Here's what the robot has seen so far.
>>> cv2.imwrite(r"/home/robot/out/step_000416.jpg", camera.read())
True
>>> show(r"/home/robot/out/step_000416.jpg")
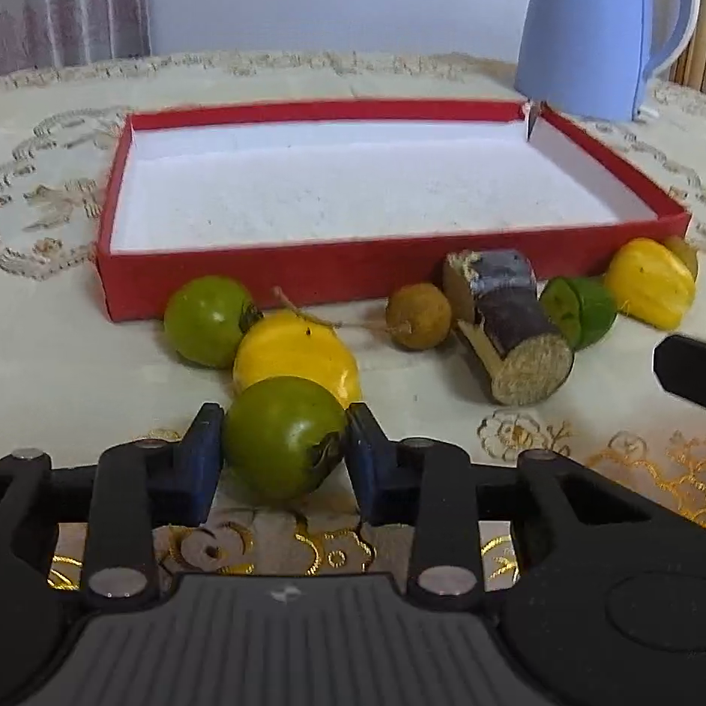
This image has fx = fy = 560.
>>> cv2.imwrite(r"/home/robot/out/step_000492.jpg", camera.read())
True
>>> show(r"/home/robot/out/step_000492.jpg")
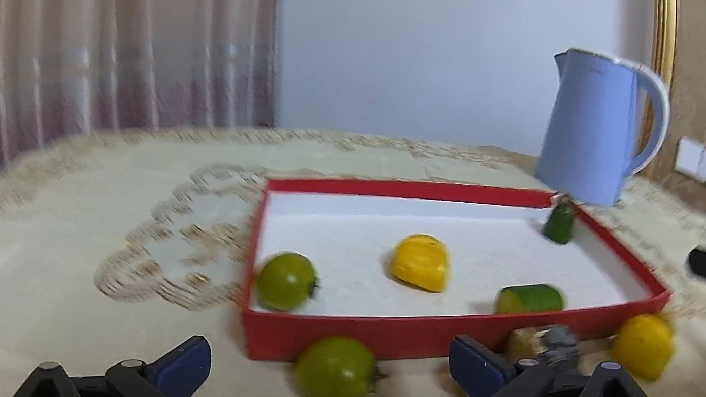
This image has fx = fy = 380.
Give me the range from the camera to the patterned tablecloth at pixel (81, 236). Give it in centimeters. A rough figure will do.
29
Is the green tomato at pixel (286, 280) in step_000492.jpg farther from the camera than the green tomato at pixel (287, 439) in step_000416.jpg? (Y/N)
Y.
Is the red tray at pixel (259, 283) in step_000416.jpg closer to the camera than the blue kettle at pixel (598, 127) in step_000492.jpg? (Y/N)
Y.
